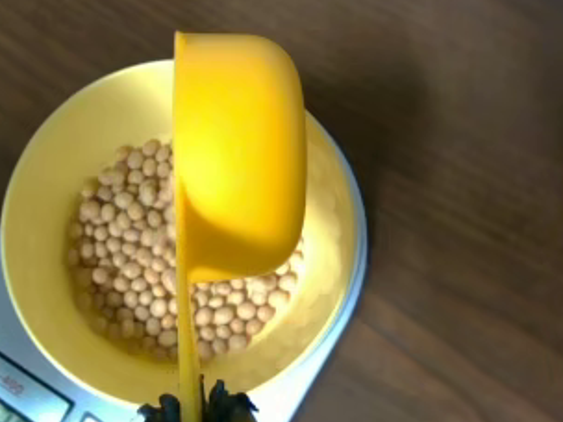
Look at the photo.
Input: Would the surface at [482, 62] be more than 30 inches from the camera in this shot?
Output: nope
Input: How far is the surface at [117, 413] away from the surface at [39, 250]?
Output: 3.1 inches
Input: How far back from the lens is the surface at [478, 28]?
Output: 12.2 inches
Input: Checking: how far is the surface at [132, 247] from my camera right now?
Output: 9.1 inches
Input: the surface at [173, 359] further than 17 inches from cam
Output: nope
Input: How much is the distance from the surface at [132, 247] to the surface at [173, 359]?
Output: 1.8 inches
Input: How far back is the surface at [300, 58] relative to the surface at [39, 250], as seen by the camera?
Output: 3.7 inches
